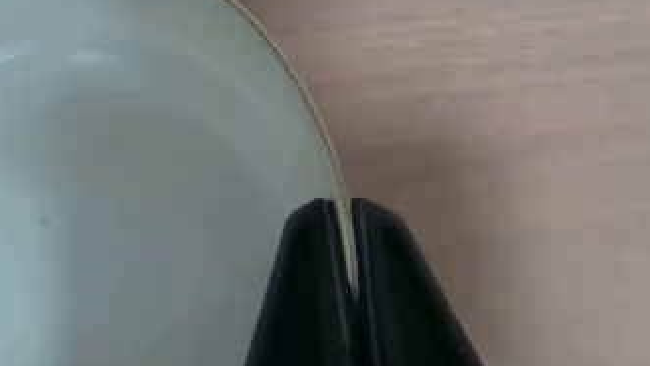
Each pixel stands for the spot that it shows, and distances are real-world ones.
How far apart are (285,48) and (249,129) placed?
0.119 feet

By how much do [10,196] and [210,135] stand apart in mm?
55

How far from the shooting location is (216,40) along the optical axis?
0.143 metres

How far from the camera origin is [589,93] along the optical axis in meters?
0.155

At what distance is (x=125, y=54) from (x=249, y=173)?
0.042 m

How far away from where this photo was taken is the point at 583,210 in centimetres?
14.8

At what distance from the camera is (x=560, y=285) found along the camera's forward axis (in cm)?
14.4

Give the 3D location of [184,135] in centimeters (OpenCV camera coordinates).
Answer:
(-3.3, -1.1, 15.2)

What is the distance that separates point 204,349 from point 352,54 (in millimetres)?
82

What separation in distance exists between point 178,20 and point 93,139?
1.44 inches

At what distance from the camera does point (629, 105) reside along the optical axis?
0.502ft

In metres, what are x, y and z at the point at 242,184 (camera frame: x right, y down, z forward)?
(-0.019, 0.001, 0.148)

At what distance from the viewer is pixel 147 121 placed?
15.5 centimetres

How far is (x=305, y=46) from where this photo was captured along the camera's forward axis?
173 millimetres

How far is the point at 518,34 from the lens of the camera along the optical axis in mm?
163

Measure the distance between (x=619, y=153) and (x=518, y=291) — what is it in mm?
39

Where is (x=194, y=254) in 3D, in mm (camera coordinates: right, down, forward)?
(-30, 17, 149)

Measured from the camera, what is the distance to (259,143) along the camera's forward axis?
146 mm

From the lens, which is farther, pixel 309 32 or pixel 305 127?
pixel 309 32
